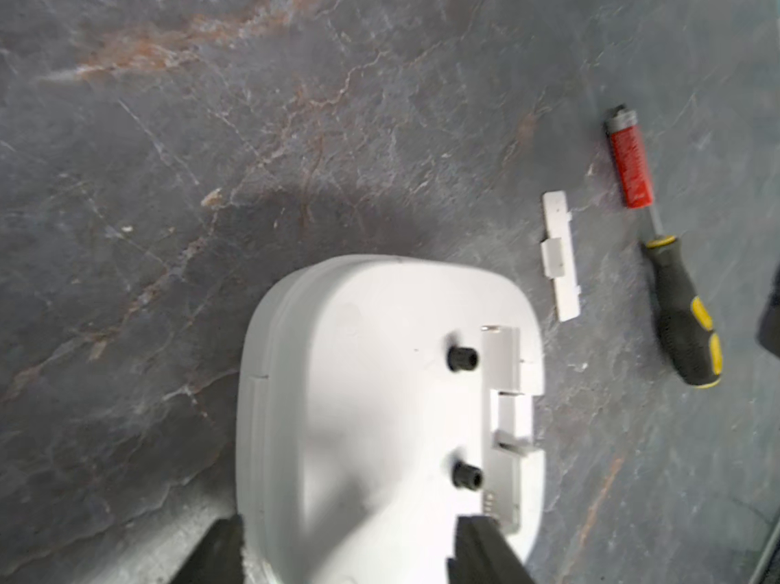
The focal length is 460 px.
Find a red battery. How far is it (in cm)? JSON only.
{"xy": [621, 126], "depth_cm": 24.4}
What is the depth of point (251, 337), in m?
0.131
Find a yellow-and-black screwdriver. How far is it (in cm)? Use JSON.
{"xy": [686, 329], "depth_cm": 25.8}
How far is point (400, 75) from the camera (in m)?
0.172
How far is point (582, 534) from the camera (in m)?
0.223
